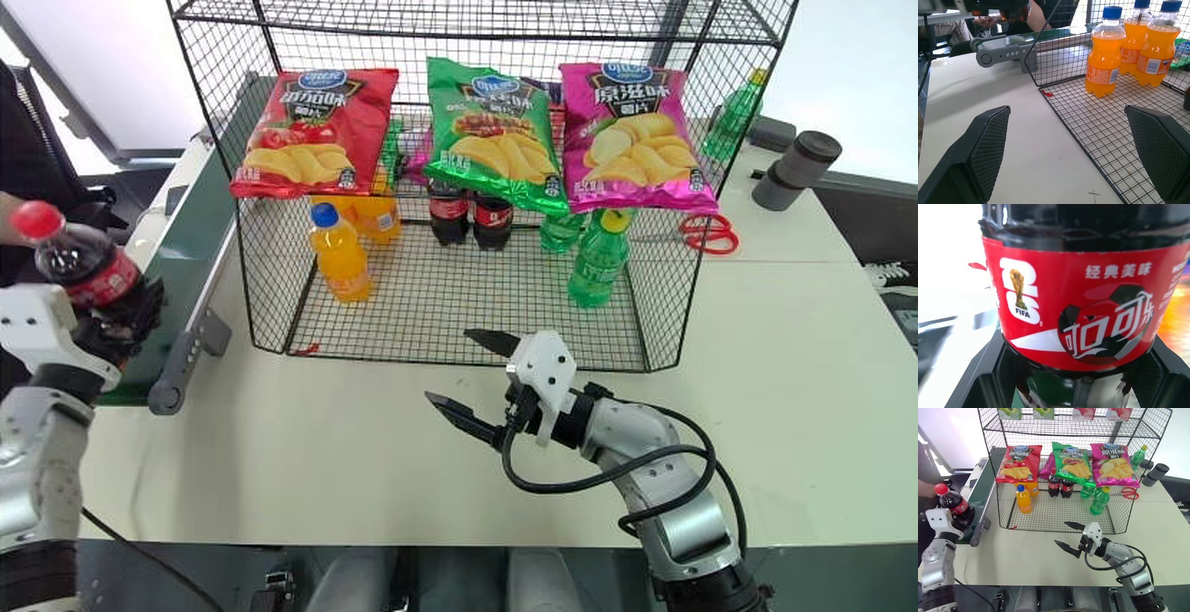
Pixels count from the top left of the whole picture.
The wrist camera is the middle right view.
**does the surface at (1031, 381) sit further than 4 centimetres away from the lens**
Yes

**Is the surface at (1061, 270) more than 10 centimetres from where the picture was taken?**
No

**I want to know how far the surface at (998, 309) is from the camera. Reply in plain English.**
About 6.0 centimetres from the camera.

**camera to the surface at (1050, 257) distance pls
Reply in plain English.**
Roughly 4.2 centimetres from the viewpoint.

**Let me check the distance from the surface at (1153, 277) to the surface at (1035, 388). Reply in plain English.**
About 5.6 centimetres apart.

